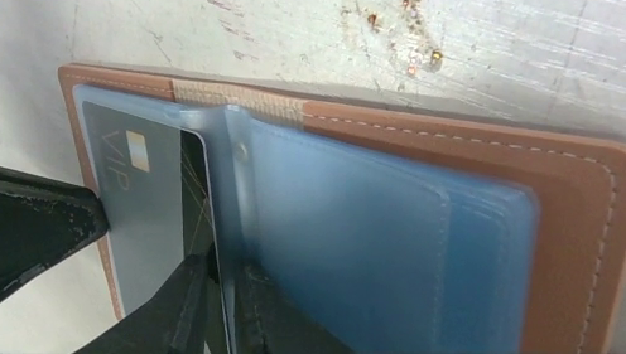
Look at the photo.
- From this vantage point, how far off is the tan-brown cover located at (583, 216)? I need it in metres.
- 0.093 metres
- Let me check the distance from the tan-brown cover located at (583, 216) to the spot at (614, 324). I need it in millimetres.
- 21 millimetres
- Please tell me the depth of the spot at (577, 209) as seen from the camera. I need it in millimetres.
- 93 millimetres
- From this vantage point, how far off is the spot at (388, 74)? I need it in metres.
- 0.107 metres
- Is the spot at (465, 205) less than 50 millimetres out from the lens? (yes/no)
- no
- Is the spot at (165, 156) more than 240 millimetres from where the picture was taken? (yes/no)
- no
